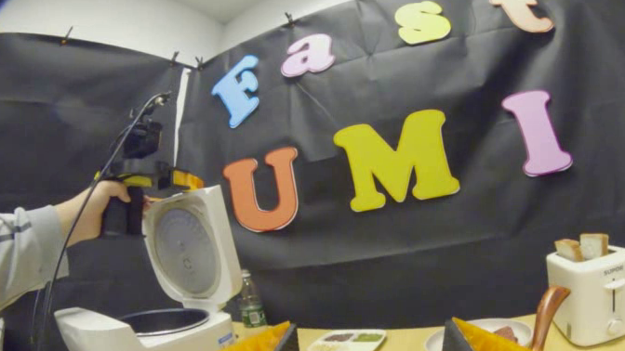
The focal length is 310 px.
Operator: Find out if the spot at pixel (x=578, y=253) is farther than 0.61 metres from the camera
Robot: No
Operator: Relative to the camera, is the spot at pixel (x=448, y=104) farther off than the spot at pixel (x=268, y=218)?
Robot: No
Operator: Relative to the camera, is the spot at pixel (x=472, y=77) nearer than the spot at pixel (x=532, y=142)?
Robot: No
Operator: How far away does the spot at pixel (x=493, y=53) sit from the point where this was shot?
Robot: 0.79 metres
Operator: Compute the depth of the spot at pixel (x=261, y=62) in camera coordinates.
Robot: 1.27 metres
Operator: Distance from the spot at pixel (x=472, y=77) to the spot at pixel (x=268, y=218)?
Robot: 0.87 metres
